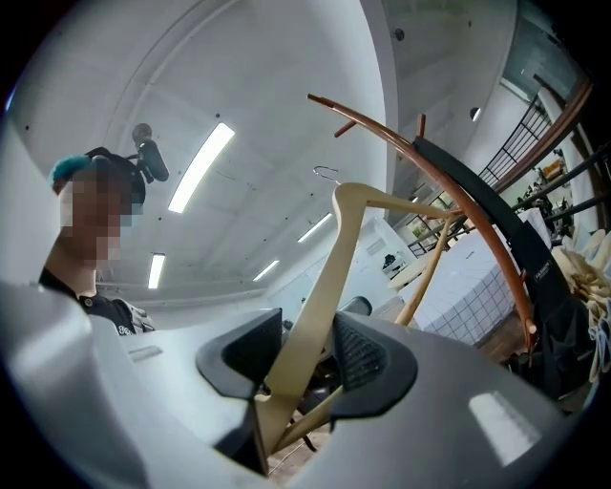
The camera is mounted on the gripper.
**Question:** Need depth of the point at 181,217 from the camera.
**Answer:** 88.9 inches

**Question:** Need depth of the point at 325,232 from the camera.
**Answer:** 195.4 inches

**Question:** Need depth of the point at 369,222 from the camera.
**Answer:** 177.7 inches

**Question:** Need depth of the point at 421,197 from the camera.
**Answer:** 181.4 inches

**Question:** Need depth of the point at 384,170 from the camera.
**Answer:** 78.5 inches

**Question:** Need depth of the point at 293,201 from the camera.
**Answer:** 147.2 inches

